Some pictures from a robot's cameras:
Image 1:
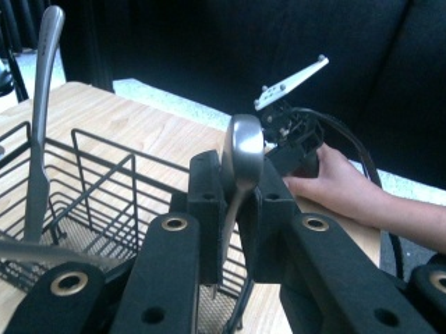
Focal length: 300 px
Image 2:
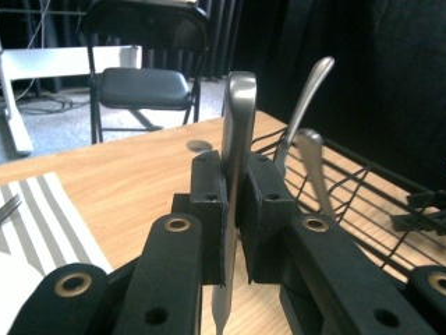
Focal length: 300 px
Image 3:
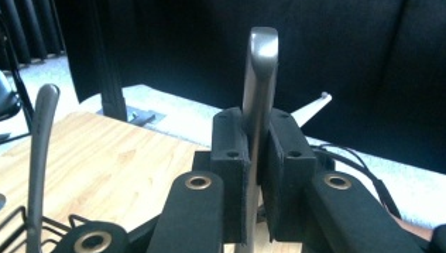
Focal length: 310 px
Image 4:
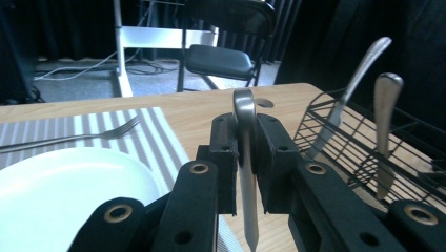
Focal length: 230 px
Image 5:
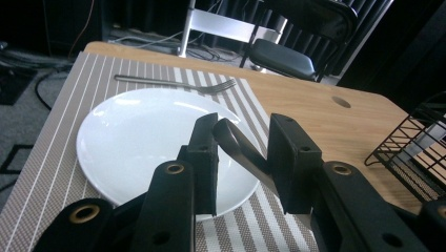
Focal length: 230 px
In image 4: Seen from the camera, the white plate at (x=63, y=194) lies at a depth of 0.27 m.
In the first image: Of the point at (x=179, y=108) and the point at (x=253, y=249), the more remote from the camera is the point at (x=179, y=108).
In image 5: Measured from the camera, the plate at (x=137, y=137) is 0.26 m away.
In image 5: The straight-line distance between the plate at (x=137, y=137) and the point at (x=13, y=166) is 0.88 m.
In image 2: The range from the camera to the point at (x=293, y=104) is 1.70 m.
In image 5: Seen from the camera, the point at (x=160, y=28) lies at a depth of 2.06 m.
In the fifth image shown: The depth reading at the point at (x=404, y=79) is 1.42 m.
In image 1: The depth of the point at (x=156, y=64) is 1.49 m.
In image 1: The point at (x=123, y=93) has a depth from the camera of 1.61 m.
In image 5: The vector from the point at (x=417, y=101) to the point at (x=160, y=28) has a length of 2.01 m.
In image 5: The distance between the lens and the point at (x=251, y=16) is 2.01 m.
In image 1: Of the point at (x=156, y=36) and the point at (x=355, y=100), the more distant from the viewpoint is the point at (x=156, y=36).
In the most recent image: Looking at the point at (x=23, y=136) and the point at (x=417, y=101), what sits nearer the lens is the point at (x=23, y=136).
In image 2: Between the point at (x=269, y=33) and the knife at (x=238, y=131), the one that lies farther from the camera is the point at (x=269, y=33).
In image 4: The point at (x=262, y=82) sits 2.20 m from the camera.
